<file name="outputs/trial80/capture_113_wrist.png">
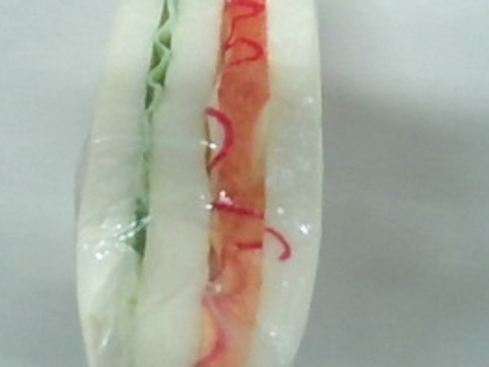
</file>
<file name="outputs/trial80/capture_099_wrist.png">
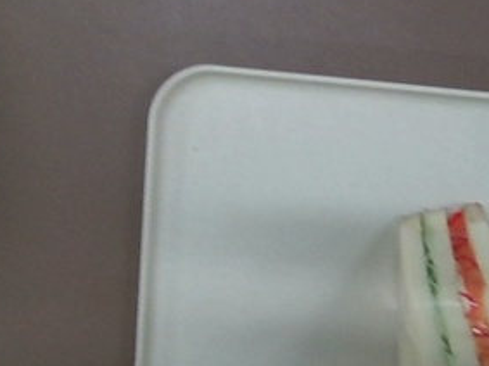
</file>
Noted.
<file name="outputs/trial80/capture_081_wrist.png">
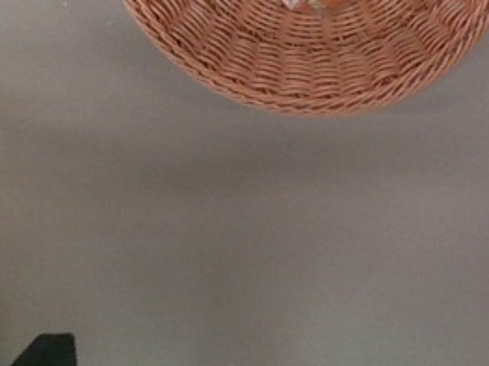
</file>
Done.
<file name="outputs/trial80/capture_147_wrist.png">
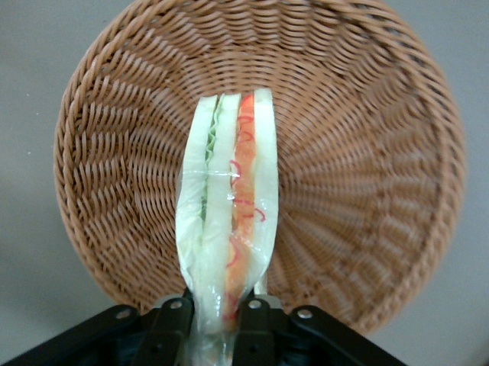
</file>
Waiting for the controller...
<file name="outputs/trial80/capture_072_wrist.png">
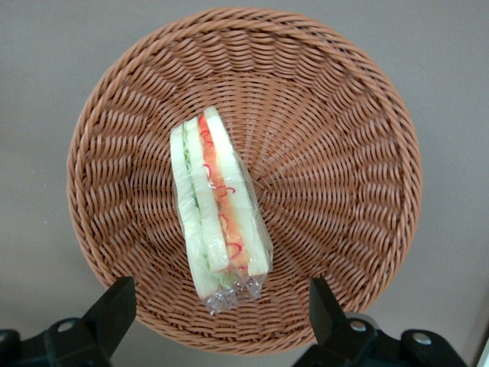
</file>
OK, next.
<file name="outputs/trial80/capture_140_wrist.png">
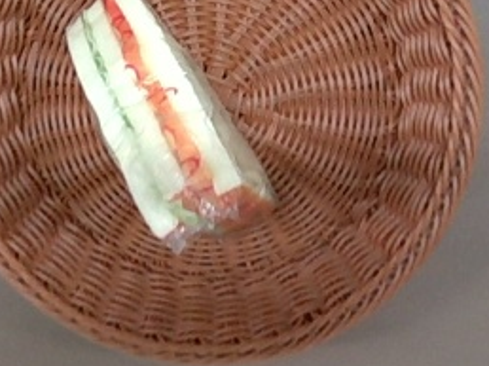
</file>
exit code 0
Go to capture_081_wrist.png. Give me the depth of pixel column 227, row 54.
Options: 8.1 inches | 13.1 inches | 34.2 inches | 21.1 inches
21.1 inches
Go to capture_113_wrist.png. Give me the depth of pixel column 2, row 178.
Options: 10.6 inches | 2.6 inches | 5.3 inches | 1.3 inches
10.6 inches
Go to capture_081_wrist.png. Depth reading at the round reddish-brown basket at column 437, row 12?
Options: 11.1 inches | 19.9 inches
19.9 inches
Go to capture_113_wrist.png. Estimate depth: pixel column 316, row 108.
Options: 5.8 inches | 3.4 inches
5.8 inches
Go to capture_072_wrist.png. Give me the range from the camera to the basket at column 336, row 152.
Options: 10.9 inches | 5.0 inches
10.9 inches
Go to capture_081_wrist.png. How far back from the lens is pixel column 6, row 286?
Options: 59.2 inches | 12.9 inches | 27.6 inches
27.6 inches
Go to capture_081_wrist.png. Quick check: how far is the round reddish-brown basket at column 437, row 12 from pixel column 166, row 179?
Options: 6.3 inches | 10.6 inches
10.6 inches
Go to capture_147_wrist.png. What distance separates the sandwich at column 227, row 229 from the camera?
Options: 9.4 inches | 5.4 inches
5.4 inches
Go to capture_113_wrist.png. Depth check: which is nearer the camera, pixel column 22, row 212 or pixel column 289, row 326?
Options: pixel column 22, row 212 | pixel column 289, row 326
pixel column 289, row 326
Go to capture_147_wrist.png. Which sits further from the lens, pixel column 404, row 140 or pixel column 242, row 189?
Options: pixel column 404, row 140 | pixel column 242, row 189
pixel column 404, row 140
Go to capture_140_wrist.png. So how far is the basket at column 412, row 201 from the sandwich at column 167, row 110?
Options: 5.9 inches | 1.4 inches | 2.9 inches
5.9 inches
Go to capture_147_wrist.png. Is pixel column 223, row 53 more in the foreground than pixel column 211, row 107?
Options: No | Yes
No
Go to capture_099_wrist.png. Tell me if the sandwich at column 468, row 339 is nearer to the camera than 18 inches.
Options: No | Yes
Yes
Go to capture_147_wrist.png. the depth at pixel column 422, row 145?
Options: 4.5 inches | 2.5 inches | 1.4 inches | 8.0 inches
8.0 inches
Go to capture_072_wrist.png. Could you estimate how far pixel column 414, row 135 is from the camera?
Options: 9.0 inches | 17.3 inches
9.0 inches
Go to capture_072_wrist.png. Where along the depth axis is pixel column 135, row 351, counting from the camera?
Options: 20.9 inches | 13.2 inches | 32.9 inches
13.2 inches
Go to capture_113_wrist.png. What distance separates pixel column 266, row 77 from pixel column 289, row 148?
0.7 inches
